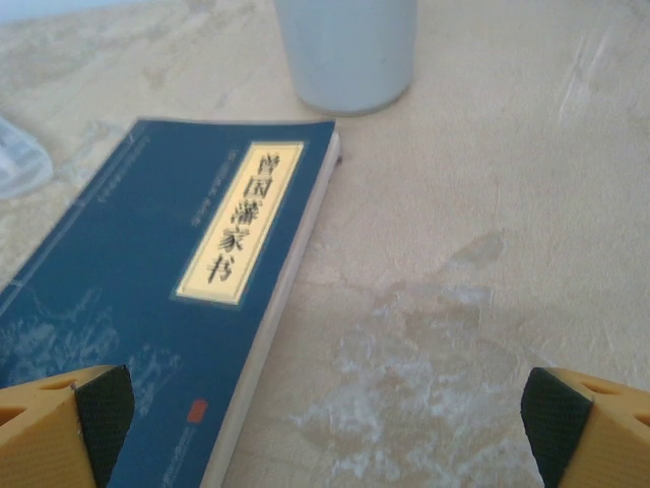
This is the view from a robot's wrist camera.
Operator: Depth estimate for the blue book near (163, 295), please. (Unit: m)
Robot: 0.166 m
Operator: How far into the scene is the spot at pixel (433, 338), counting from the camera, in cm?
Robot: 15.4 cm
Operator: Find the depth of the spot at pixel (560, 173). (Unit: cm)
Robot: 19.3 cm
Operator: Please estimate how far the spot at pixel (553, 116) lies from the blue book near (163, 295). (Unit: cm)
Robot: 21.9 cm
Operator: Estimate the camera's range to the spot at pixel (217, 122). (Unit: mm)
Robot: 251 mm
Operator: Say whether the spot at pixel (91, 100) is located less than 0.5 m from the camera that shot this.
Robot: yes
